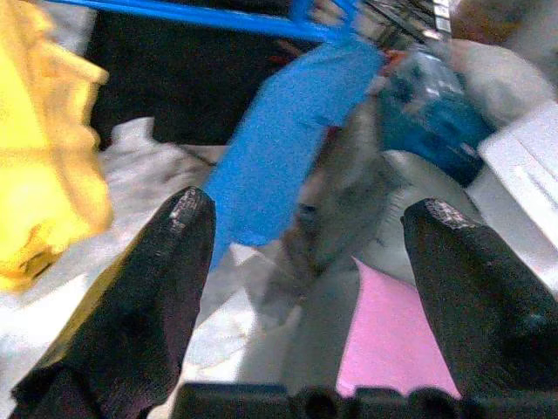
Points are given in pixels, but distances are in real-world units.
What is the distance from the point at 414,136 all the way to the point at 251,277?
64.5 cm

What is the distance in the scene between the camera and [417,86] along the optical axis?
1087 mm

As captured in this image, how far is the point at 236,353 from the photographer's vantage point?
92.7 centimetres

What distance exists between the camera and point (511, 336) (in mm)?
60

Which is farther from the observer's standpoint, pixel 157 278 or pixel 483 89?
pixel 483 89

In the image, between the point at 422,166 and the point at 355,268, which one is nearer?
the point at 355,268

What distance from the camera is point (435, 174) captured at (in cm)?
94.8

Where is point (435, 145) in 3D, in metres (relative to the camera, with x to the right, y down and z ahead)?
(0.444, -0.163, 0.987)

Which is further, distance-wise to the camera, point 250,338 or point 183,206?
point 250,338

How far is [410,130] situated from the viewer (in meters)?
0.994

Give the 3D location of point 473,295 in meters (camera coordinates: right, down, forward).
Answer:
(0.039, 0.019, 0.070)

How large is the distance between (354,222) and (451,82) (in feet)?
1.853

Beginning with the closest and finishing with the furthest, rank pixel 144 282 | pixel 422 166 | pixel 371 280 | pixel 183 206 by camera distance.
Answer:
pixel 144 282
pixel 183 206
pixel 371 280
pixel 422 166

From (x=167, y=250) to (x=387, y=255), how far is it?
2.390 ft

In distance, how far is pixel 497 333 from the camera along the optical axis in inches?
2.48

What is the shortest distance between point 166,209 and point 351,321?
621mm

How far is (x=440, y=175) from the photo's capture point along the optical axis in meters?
0.956

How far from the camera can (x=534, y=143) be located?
80.7 centimetres

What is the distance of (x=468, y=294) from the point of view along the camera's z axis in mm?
71

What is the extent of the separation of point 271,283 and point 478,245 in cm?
108.8

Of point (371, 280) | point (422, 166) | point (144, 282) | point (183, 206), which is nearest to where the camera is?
point (144, 282)

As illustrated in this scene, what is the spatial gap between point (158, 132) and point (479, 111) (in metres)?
0.886

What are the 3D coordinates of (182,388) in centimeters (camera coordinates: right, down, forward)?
(-1.5, 2.8, 5.3)
